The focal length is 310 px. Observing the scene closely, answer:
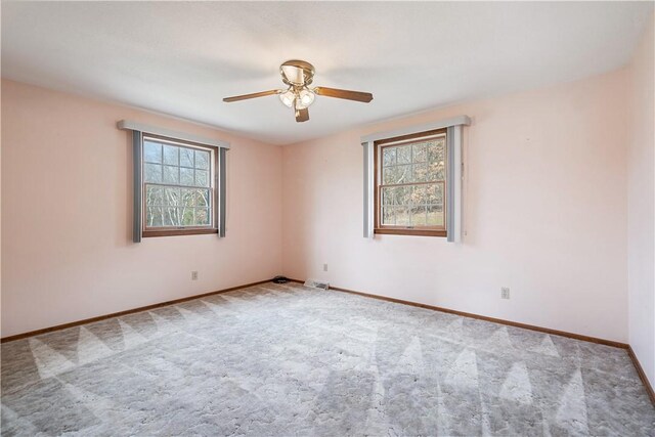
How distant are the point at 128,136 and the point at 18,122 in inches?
36.5

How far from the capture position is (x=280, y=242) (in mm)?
5621

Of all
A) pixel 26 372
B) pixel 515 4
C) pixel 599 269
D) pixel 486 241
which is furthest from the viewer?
pixel 486 241

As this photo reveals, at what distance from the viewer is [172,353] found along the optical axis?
2.62 metres

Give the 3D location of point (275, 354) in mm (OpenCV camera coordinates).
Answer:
(-432, 1137, 2609)

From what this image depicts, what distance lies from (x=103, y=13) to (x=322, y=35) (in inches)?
55.3

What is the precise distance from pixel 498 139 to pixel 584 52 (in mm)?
1033

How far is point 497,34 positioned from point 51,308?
4.64 meters

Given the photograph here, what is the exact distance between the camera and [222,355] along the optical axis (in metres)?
2.58

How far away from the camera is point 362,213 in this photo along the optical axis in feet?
14.8

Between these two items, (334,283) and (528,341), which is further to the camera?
(334,283)

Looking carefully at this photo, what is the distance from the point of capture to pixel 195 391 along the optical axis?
2.06 m

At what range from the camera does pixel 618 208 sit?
2730mm

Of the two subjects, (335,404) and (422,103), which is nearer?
(335,404)

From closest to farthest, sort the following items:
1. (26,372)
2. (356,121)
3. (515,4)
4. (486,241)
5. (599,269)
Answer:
(515,4) < (26,372) < (599,269) < (486,241) < (356,121)

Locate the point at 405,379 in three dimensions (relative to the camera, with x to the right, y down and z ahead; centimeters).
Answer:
(55, 113, 220)

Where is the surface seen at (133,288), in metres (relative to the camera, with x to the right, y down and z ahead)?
(-2.31, 0.83, 3.72)

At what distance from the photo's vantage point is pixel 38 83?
9.78ft

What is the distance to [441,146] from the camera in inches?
150

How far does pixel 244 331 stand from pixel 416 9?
9.98ft

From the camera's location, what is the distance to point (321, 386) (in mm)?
2119

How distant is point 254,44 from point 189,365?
2.48 metres

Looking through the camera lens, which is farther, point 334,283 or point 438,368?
point 334,283
